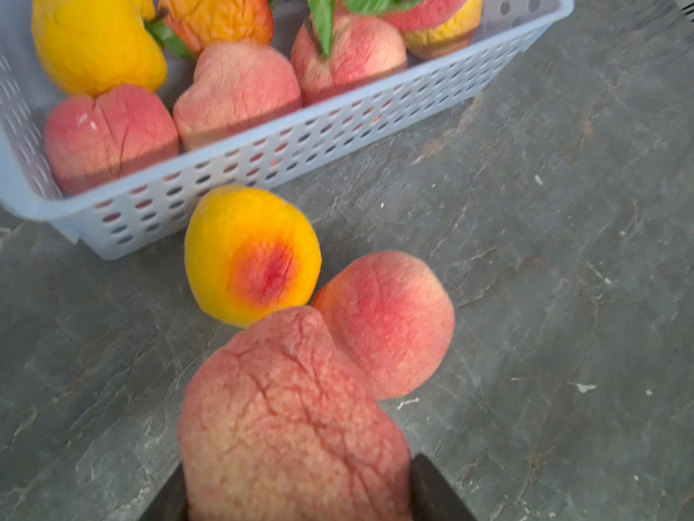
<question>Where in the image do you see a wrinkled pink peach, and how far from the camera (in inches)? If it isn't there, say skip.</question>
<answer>(293, 443), 3.0 inches</answer>
